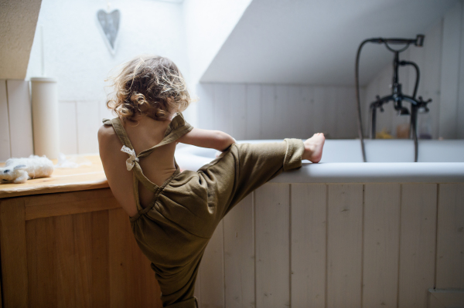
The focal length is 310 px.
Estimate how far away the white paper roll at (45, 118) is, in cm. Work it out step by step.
Edge pixels: (45, 77), (49, 158)
Actual size: about 36.2 cm
Apparent size = sqrt((49 - 45)^2 + (158 - 77)^2) = 81 px
Distance = focal length * actual size / apparent size = 310 * 36.2 / 81 = 138.5 cm
